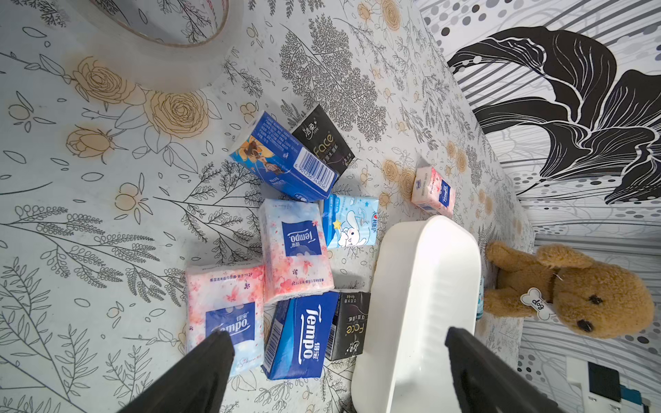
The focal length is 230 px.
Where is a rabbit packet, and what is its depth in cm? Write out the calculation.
Location: (349, 214)
Opposite edges: (349, 196), (349, 246)
Size in the image = 246 - 196 = 50 px
Actual size: about 4.8 cm
Depth = focal length * actual size / size in the image = 230 * 4.8 / 50 = 22.1 cm
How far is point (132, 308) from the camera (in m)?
0.157
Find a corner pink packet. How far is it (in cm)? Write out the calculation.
Location: (294, 251)
Opposite edges: (293, 201), (299, 296)
Size in the image = sqrt((299 - 293)^2 + (296 - 201)^2) = 95 px
Actual size: about 7.3 cm
Depth = focal length * actual size / size in the image = 230 * 7.3 / 95 = 17.7 cm
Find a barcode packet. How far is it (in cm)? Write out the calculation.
Location: (269, 151)
Opposite edges: (246, 132), (323, 199)
Size in the image = sqrt((323 - 246)^2 + (199 - 132)^2) = 102 px
Actual size: about 7.4 cm
Depth = focal length * actual size / size in the image = 230 * 7.4 / 102 = 16.7 cm
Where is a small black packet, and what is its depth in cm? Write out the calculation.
Location: (315, 132)
Opposite edges: (304, 118), (350, 162)
Size in the image = sqrt((350 - 304)^2 + (162 - 118)^2) = 64 px
Actual size: about 6.2 cm
Depth = focal length * actual size / size in the image = 230 * 6.2 / 64 = 22.3 cm
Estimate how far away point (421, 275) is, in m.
0.358
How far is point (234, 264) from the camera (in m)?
0.178
